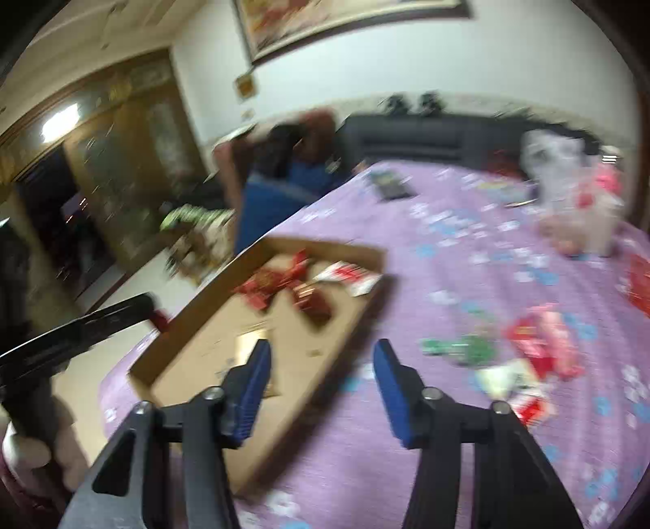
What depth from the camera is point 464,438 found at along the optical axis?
0.061m

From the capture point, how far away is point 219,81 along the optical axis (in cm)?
191.4

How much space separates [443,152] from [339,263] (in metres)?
1.270

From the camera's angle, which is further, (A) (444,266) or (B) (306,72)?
(B) (306,72)

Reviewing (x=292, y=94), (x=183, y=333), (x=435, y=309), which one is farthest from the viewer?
(x=292, y=94)

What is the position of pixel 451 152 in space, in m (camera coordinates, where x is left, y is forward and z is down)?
(-0.733, 1.124, -0.716)

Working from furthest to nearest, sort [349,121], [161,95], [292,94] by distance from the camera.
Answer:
[161,95], [292,94], [349,121]

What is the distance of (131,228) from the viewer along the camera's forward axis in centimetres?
234.0

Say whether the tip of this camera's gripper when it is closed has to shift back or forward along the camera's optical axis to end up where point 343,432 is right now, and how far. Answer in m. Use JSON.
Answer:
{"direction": "forward", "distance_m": 0.053}

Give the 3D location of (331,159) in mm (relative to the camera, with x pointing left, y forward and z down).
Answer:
(-78, 1630, -862)

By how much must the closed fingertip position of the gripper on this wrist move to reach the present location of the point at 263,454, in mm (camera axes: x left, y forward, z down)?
(43, 17, 89)

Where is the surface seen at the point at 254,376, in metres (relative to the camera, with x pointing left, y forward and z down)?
(0.025, 0.088, 0.036)

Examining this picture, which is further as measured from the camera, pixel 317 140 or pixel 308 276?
pixel 317 140

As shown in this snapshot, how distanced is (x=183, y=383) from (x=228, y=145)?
1.221 meters

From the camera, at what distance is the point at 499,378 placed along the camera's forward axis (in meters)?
0.166

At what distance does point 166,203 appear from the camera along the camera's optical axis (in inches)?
100.94

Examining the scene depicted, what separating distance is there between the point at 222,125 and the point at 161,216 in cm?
135.7

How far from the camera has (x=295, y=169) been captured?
0.915m

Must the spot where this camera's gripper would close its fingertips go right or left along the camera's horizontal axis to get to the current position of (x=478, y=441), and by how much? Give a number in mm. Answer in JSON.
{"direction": "right", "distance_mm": 53}

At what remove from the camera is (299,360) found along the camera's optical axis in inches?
9.69

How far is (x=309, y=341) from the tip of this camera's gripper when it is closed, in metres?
0.136

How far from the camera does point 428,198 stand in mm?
459

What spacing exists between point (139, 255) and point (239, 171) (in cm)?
225.5

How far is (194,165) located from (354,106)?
2309 millimetres

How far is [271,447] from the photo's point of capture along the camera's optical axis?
152mm

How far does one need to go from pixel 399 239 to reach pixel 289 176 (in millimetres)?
689
